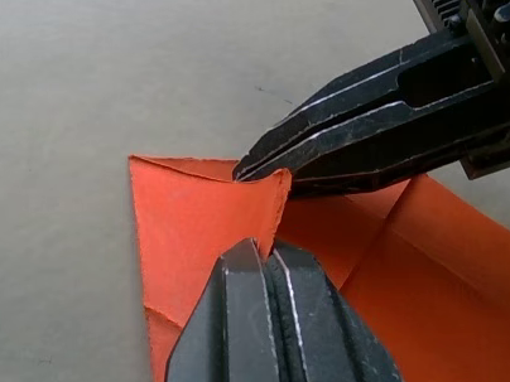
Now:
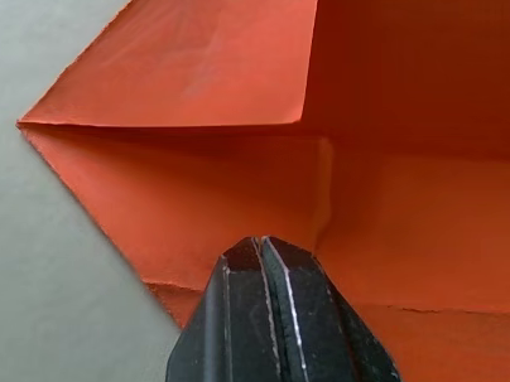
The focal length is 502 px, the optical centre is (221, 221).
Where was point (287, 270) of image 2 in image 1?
on the gripper
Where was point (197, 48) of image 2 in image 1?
hidden
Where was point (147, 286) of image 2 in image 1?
hidden
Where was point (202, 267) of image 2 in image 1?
hidden
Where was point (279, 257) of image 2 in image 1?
on the gripper
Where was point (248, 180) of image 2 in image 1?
hidden
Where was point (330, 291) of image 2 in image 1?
on the gripper
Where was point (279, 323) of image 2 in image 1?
on the gripper
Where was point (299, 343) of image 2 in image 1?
on the gripper
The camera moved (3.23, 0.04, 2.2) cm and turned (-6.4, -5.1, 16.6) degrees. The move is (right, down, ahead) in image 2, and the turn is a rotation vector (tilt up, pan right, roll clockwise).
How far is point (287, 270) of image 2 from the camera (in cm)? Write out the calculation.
In image 1: it moves with the camera, so can't triangulate
Depth ≈ 7.7 cm
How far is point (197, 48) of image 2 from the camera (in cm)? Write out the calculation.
In image 1: hidden, so can't triangulate
Depth ≈ 12.2 cm
